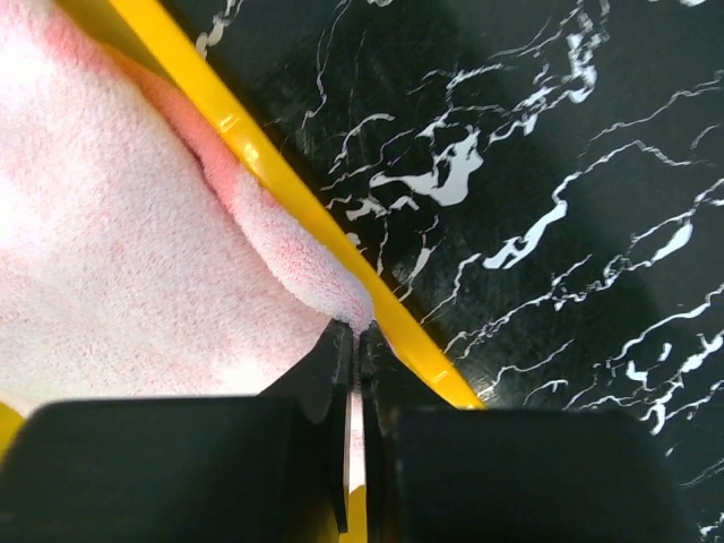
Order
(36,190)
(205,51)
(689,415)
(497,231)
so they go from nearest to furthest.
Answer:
(36,190) < (205,51) < (497,231) < (689,415)

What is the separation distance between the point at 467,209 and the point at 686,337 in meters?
0.152

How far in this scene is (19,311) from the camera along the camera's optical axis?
0.506 ft

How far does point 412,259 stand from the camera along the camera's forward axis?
23.0 cm

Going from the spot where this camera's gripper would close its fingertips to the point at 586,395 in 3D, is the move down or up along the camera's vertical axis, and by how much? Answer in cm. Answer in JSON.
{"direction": "down", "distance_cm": 5.0}

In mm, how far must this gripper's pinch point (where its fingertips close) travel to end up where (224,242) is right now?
56

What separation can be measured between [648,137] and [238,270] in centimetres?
21.5

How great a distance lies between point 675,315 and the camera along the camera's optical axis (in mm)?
248

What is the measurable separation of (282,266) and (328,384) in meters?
0.063

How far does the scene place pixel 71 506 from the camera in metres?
0.030

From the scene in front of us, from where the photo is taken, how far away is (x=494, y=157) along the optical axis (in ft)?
0.726

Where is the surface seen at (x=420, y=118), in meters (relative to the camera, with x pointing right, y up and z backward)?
(0.028, 0.077, -0.214)

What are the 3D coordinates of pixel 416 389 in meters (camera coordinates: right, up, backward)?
(0.011, -0.023, -0.087)

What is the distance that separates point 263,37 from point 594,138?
0.170 m

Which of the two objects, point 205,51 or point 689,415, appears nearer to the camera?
point 205,51

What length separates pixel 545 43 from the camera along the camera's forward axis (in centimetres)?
21.1

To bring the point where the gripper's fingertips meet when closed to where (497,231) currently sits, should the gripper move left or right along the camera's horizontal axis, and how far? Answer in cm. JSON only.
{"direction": "right", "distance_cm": 7.1}

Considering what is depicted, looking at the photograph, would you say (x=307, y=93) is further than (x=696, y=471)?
No

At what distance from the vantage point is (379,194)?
22.1 centimetres

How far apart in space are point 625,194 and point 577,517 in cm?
24.3

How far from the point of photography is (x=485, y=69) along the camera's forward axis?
21.2 cm

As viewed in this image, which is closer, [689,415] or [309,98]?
[309,98]

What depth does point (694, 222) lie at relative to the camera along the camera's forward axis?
0.236 meters

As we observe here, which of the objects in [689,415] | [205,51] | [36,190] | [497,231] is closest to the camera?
[36,190]

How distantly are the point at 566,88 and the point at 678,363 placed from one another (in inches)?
6.72

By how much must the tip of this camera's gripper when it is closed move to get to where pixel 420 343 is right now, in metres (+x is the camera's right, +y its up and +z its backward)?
(0.024, -0.007, -0.024)

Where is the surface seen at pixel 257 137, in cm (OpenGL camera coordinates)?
(-3.7, 4.9, -15.5)
